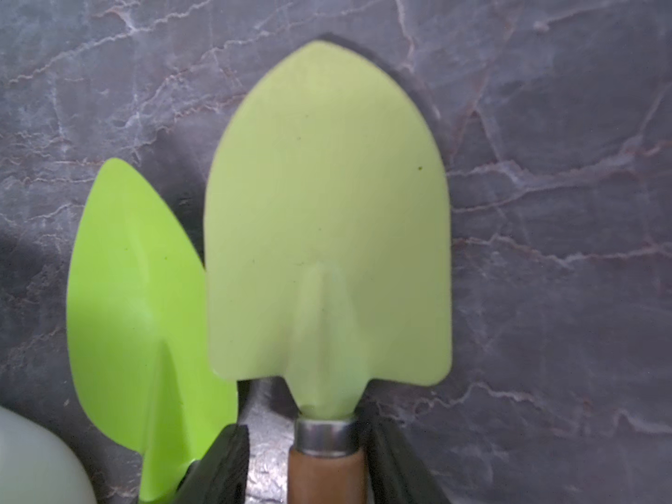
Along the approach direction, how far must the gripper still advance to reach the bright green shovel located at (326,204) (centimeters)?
Around 3.4 centimeters to go.
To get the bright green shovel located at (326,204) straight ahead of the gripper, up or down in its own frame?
You'd move up.
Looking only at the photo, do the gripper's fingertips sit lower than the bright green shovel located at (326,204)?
Yes.
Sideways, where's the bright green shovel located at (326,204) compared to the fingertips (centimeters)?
I'd say 0.5 centimeters right.
